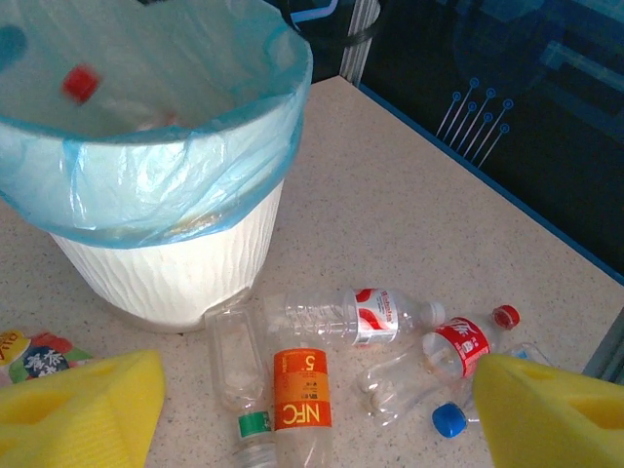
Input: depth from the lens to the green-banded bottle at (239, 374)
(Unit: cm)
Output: 38.1 cm
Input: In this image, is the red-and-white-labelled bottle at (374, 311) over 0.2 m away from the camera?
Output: Yes
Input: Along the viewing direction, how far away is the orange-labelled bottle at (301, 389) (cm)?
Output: 37.6 cm
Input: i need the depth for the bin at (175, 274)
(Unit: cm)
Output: 33.3 cm
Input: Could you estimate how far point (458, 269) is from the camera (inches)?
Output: 22.7 in
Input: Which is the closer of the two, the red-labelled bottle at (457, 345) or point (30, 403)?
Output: Point (30, 403)
